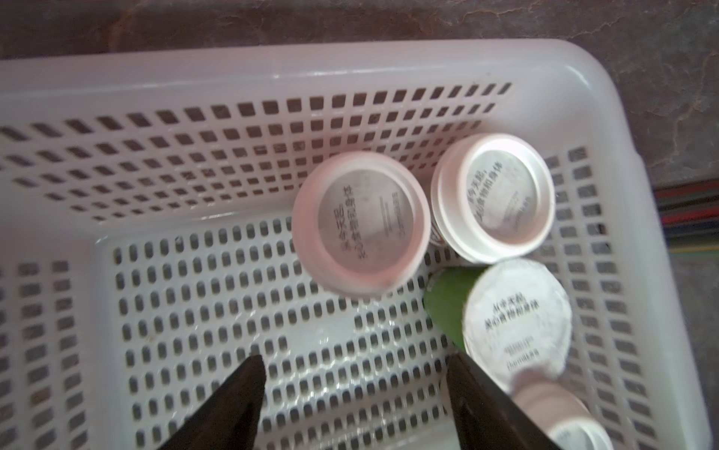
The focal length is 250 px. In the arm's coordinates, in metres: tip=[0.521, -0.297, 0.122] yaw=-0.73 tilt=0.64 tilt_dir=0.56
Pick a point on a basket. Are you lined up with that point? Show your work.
Basket: at (161, 152)
Where the gripper would land if lowered straight down: (331, 314)
Offset right in the picture: about -0.089 m
Offset up in the picture: about 0.086 m
Picture right, in the arm's axes = (cos(yaw), sin(yaw)) = (cos(-0.73), sin(-0.73)) = (0.745, -0.667)
Picture up, in the arm's axes = (-sin(yaw), cos(yaw)) = (0.667, 0.745)
Move = offset right * picture right + offset up * picture up = -0.089 * (0.745, -0.667) + 0.086 * (0.667, 0.745) = (-0.009, 0.123) m
New position = tip + move = (0.521, -0.297) + (-0.009, 0.123) = (0.512, -0.174) m
Distance to move = sqrt((-0.009)^2 + 0.123^2) = 0.123 m
Lined up (within 0.02 m)? 0.123 >= 0.02, so no
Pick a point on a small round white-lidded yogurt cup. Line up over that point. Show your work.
Small round white-lidded yogurt cup: at (360, 211)
Where the gripper would land if lowered straight down: (331, 314)
Offset right in the picture: about 0.008 m
Offset up in the picture: about 0.061 m
Picture right, in the arm's axes = (cos(yaw), sin(yaw)) = (cos(-0.73), sin(-0.73)) = (0.745, -0.667)
Picture up, in the arm's axes = (-sin(yaw), cos(yaw)) = (0.667, 0.745)
Move = offset right * picture right + offset up * picture up = 0.008 * (0.745, -0.667) + 0.061 * (0.667, 0.745) = (0.047, 0.040) m
New position = tip + move = (0.521, -0.297) + (0.047, 0.040) = (0.568, -0.257) m
Distance to move = sqrt(0.047^2 + 0.040^2) = 0.062 m
Lined up to begin with (within 0.02 m)? 0.062 >= 0.02, so no
